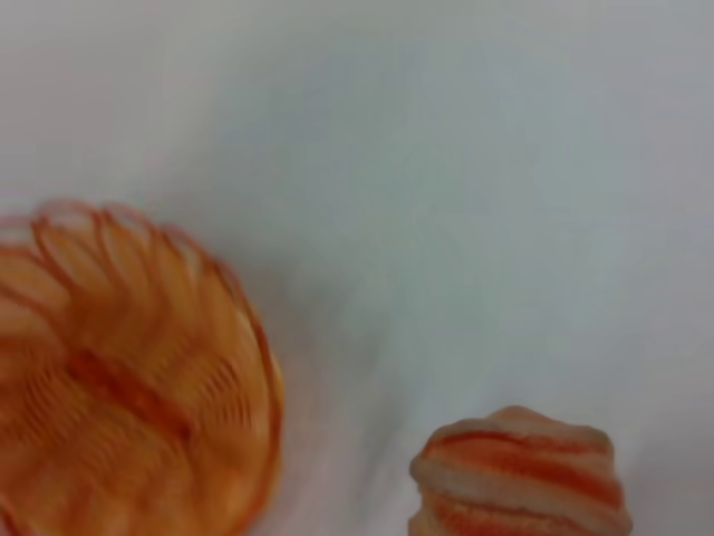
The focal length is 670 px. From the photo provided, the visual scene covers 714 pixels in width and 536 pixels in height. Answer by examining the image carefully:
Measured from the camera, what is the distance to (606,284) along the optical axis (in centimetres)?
29.0

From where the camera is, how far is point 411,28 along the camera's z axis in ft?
1.180

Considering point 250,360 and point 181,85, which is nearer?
point 250,360

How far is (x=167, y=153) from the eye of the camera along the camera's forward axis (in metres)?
0.369

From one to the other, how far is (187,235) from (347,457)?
14.1 centimetres

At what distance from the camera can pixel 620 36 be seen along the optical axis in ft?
1.083

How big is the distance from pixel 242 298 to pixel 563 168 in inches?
6.36

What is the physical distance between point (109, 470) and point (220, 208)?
0.443 feet

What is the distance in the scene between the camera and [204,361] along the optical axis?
309 millimetres

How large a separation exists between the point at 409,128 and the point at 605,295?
124 millimetres

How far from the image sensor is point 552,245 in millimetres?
301

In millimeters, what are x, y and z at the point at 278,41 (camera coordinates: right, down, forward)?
(-48, -126, 377)

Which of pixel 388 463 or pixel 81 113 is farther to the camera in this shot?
pixel 81 113

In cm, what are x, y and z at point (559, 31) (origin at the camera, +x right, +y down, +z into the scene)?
(9.7, -11.8, 33.9)

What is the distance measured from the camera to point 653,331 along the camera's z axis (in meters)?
0.279

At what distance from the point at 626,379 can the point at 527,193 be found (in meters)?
0.093

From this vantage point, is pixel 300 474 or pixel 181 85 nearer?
pixel 300 474

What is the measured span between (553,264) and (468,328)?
47 millimetres

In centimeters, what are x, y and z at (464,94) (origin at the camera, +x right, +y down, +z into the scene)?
(5.0, -8.7, 33.8)

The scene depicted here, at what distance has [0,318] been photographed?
1.081 feet

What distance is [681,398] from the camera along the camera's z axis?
0.879 feet
